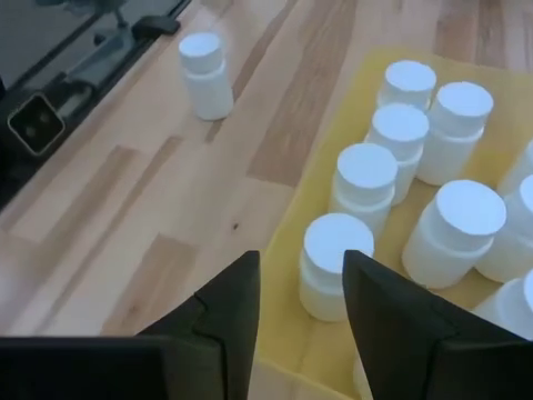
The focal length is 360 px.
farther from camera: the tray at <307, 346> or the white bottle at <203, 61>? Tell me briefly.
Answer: The white bottle.
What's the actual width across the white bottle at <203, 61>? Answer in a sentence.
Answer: I'd put it at 1.4 in.
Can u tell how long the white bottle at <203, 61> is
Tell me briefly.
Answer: 3.0 in or so.
